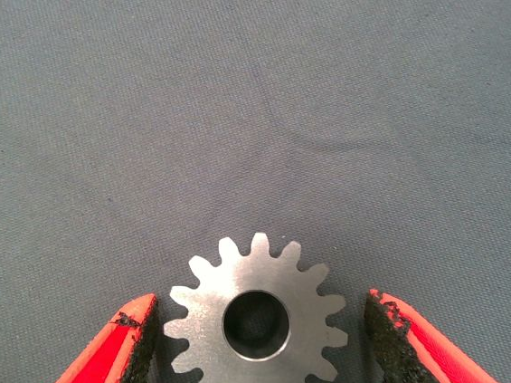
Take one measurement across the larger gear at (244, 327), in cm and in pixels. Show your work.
Actual span ≈ 3.9 cm
Endpoints: (165, 327), (333, 327)
Span in pixels = 333 − 165 = 168 px
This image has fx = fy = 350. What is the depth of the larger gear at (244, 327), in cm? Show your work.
Depth = focal length × actual span / span in pixels = 350 × 3.9 / 168 = 8.1 cm
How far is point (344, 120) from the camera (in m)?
0.115
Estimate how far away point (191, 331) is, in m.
0.081
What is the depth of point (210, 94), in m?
0.115
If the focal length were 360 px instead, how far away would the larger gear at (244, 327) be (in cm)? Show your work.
Depth = focal length × actual span / span in pixels = 360 × 3.9 / 168 = 8.4 cm
